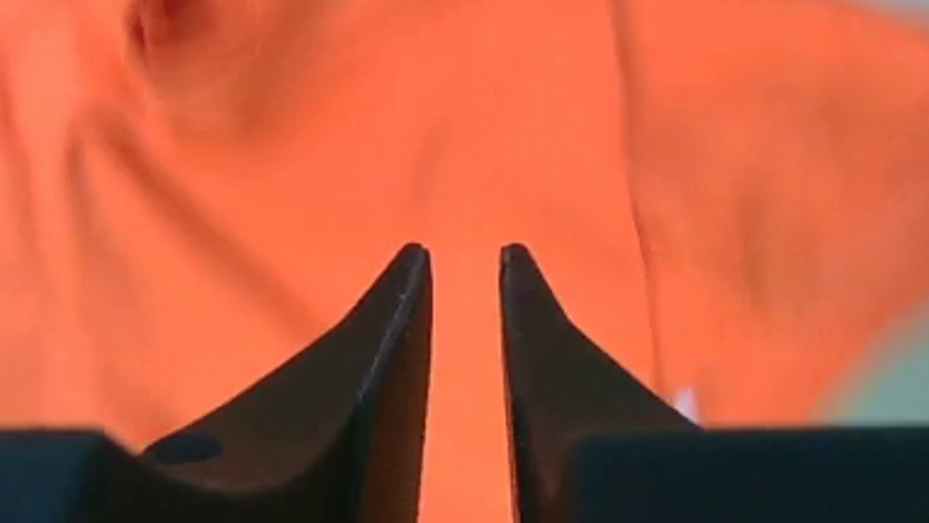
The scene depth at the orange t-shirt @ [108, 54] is 23 centimeters.
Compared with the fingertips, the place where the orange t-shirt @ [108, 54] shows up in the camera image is higher.
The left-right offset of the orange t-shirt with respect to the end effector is 9 centimeters to the left.
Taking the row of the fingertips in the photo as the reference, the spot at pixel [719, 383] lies below it.
